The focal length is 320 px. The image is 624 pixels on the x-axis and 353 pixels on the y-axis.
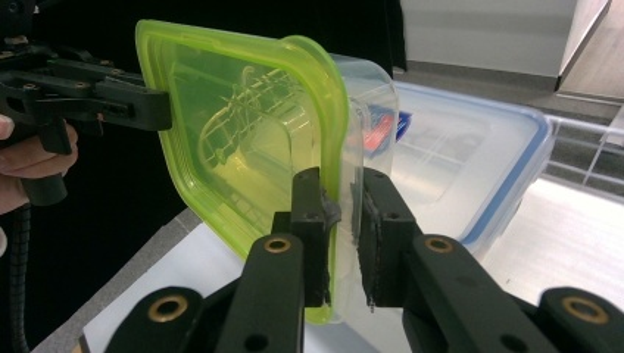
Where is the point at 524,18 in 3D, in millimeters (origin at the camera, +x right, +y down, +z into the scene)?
(925, -686, 1377)

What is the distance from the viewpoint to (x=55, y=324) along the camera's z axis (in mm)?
1207

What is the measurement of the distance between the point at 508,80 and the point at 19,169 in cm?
184.2

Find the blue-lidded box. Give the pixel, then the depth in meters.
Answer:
(455, 147), 0.200 meters

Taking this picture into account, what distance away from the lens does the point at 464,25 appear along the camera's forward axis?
1572mm

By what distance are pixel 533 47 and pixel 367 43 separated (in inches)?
29.63

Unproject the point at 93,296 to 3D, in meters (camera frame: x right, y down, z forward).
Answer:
(-0.887, 0.490, 1.291)

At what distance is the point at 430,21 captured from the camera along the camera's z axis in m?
1.68

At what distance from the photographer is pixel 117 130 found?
1.11 meters

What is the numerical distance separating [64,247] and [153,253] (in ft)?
1.08

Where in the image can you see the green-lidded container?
(243, 125)

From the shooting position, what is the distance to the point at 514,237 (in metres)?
0.22

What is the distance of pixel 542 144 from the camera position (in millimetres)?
184

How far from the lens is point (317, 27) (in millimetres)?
1489

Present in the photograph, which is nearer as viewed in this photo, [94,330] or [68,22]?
[94,330]

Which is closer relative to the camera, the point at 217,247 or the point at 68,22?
the point at 217,247

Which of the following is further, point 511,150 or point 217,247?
point 217,247

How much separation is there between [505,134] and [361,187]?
0.15 metres

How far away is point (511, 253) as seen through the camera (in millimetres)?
210
